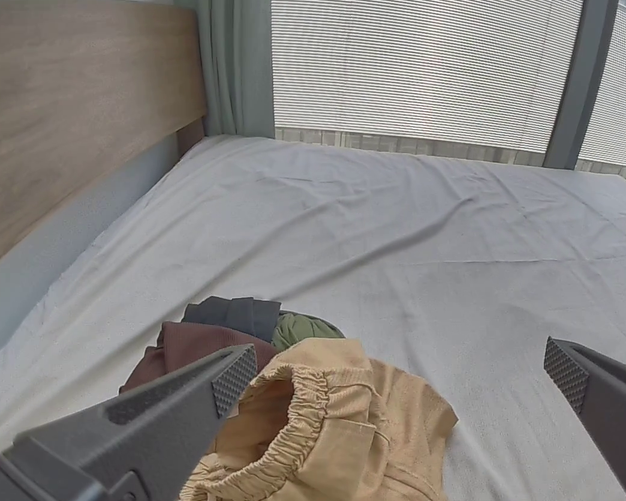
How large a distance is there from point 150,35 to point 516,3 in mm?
1352

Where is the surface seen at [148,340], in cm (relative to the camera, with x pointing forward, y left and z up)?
(44.1, 24.0, -13.3)

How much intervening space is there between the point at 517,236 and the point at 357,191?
439 millimetres

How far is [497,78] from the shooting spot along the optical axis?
1021 mm

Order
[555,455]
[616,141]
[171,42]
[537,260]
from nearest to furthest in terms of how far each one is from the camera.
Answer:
[555,455] < [537,260] < [171,42] < [616,141]

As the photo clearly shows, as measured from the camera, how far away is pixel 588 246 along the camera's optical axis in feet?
1.997

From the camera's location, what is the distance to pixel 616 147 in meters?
1.008

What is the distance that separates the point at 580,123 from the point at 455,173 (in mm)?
737

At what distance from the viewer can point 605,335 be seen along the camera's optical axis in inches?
15.72

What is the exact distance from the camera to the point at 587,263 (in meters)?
0.559

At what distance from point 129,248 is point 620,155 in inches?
78.76

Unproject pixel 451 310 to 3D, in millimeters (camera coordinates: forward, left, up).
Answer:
(494, -229, -108)

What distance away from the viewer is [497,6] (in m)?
0.846

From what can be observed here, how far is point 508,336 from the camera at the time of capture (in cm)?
43.8

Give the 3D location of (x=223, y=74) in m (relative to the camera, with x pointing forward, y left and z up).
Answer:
(1.010, 0.346, 0.606)

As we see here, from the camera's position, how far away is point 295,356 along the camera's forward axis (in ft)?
0.947

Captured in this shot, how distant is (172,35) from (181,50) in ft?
0.206

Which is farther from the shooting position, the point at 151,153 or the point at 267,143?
the point at 267,143

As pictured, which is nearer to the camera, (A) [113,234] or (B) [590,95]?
(A) [113,234]

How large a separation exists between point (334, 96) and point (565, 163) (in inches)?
43.74

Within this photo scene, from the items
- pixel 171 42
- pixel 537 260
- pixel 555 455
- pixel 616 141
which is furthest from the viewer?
pixel 616 141

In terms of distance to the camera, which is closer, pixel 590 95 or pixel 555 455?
pixel 555 455

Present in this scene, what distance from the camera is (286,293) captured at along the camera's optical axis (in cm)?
53.4
